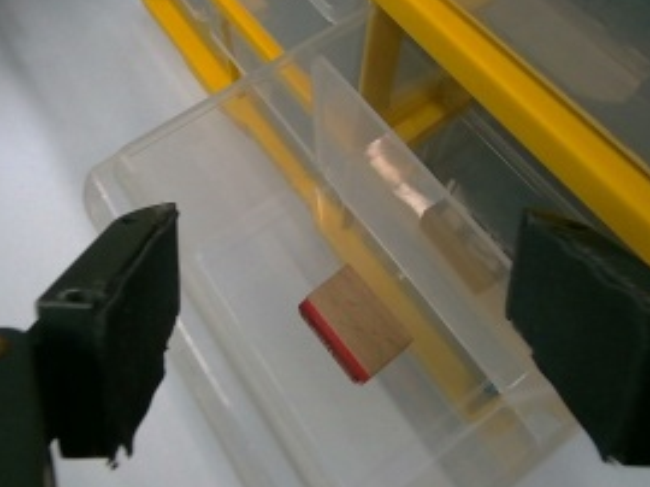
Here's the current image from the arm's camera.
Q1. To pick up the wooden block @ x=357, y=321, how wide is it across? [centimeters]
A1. Around 2.4 cm, I'd say.

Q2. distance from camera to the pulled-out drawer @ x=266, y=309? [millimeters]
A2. That's 324 mm.

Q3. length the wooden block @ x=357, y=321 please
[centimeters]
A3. Around 3.4 cm, longest side.

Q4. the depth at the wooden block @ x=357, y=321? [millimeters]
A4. Close to 181 mm.

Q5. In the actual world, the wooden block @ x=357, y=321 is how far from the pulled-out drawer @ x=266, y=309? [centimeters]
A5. I get 15.0 cm.

